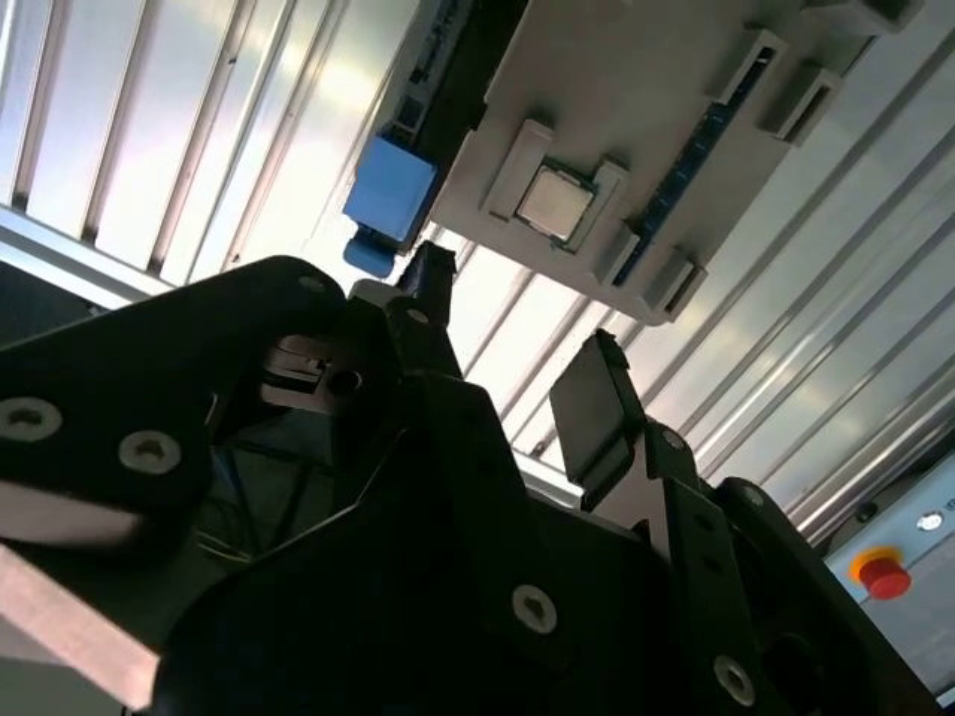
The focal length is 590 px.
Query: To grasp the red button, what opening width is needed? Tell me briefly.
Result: Maybe 2.8 cm.
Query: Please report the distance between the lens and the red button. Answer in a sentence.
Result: The camera is 40.7 cm from the red button.
